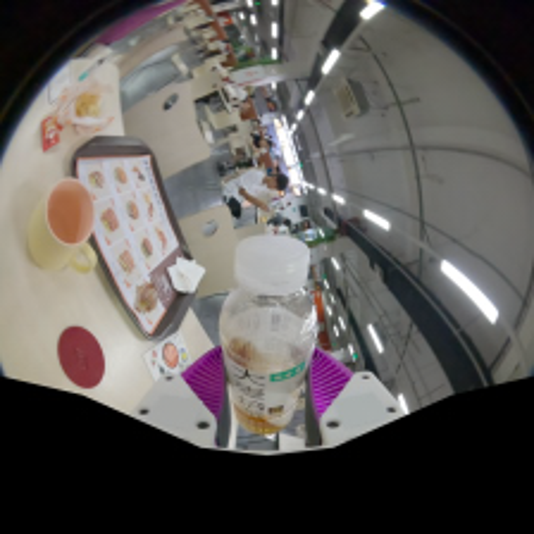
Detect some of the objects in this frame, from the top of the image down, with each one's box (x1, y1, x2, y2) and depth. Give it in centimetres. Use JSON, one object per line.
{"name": "brown serving tray", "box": [72, 136, 195, 341], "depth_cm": 32.4}
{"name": "white crumpled napkin", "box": [167, 257, 205, 293], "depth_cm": 49.5}

